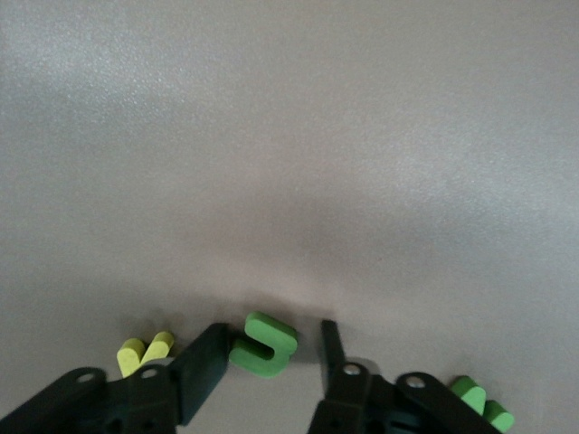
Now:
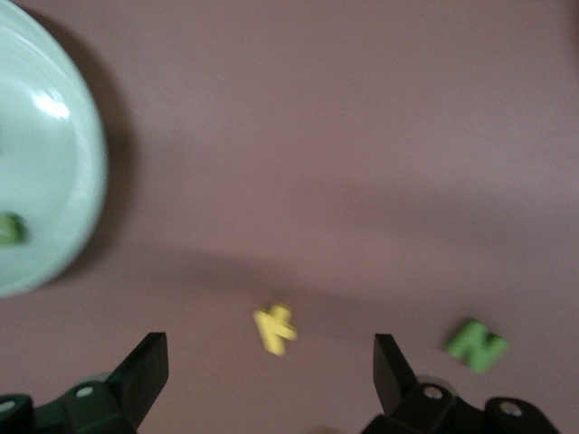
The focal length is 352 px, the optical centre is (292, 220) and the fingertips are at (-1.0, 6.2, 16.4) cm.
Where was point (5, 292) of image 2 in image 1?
out of view
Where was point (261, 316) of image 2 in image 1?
[121, 355]
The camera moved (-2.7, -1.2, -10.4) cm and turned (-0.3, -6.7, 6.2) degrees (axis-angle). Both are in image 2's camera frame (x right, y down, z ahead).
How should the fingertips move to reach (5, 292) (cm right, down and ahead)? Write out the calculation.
In image 1: out of view, so can't triangulate
Depth by eye ~ 23.6 cm
Right of the camera ~ -19.4 cm
Down from the camera ~ 4.9 cm
From the fingertips = (right, down, depth) - fingertips = (-19.4, 4.9, 23.6) - (-1.0, 6.2, 16.4) = (-18.4, -1.3, 7.2) cm
Between the fingers? no
